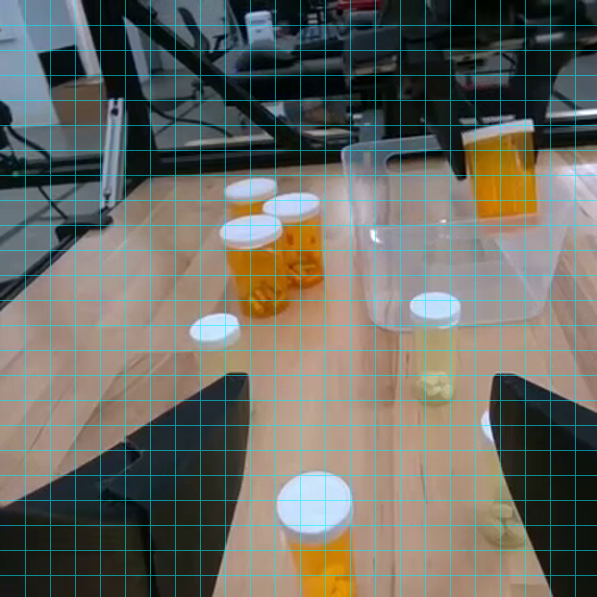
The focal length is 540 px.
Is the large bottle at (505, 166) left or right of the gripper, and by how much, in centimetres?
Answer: right by 10
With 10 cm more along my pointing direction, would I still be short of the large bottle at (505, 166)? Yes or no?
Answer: Yes
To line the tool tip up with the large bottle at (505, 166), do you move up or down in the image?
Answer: up
